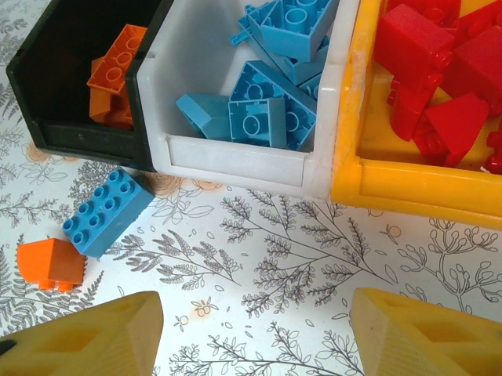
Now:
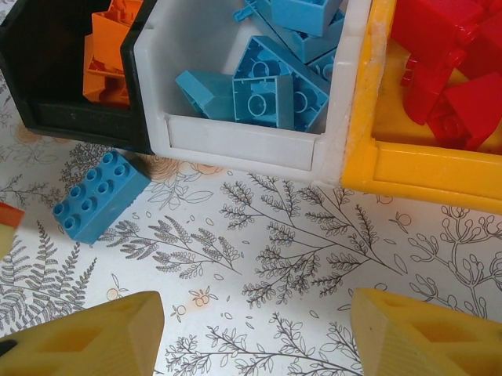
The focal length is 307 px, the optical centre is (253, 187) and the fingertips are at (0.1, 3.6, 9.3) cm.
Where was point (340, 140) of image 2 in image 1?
[327, 158]
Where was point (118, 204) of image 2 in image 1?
[124, 219]
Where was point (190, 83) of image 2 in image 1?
[189, 105]
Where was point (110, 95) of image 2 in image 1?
[115, 116]
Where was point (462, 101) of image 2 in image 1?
[441, 120]
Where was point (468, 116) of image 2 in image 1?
[447, 134]
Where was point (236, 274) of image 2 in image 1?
[236, 285]
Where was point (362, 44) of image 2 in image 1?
[344, 71]
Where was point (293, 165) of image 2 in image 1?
[286, 182]
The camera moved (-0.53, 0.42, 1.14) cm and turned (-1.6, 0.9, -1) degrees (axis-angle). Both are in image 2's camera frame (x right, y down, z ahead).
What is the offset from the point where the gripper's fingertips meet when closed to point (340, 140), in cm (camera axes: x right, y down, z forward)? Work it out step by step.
Match in image 1: (327, 158)
Lens distortion: small
Corrected for the turn = (327, 158) rotated by (1.6, -0.9, 1) degrees = (323, 151)
Disparity in x = 323 - 340 = -17 px
Pixels from centre = 323 - 253 = 70 px
Depth = (focal length × move right - pixels from centre × move ahead) / disparity = (307 × (-0.53) - 70 × 1.14) / (-17) = (-162.71 - 79.8) / (-17) = -242.51 / (-17) = 14.3 cm
Right of the camera = (x - centre x) × depth / focal length = (340 - 253) × 14.3 / 307 = 4.1 cm
Down from the camera = (y - centre y) × depth / focal length = (140 - 187) × 14.3 / 307 = -2.2 cm
Offset = (right, down, depth) - fingertips = (4.1, -2.2, 14.3) - (0.1, 3.6, 9.3) = (4.0, -5.8, 5.0) cm
Between the fingers? no
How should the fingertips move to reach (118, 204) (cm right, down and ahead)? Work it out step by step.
Match in image 1: (124, 219)
Lens distortion: small
Corrected for the turn = (124, 219) rotated by (1.6, -0.9, 1) degrees = (118, 208)
Disparity in y = 208 - 204 = 4 px, too small to triangulate
Depth ≈ 21.7 cm
Right of the camera = (x - centre x) × depth / focal length = (118 - 253) × 21.7 / 307 = -9.5 cm
Down from the camera = (y - centre y) × depth / focal length = (204 - 187) × 21.7 / 307 = 1.2 cm
Offset = (right, down, depth) - fingertips = (-9.5, 1.2, 21.7) - (0.1, 3.6, 9.3) = (-9.6, -2.4, 12.4) cm
Between the fingers? no
